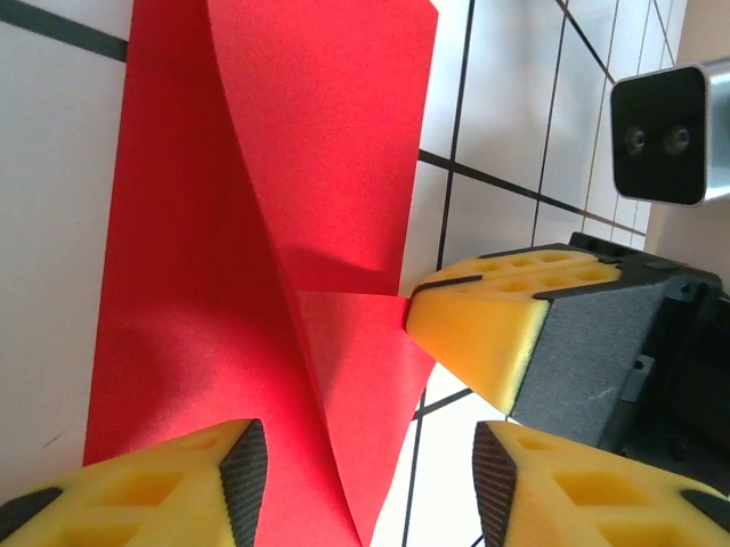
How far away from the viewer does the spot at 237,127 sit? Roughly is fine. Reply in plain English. The spot at 237,127 sits about 4 inches away.
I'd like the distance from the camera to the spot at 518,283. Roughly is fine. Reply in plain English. Approximately 5 inches.
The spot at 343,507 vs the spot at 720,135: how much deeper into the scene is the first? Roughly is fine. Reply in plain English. 1 inch more distance.
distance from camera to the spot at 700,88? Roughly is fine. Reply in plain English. It's about 5 inches away.
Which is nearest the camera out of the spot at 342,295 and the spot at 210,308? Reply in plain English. Pretty sure it's the spot at 210,308.
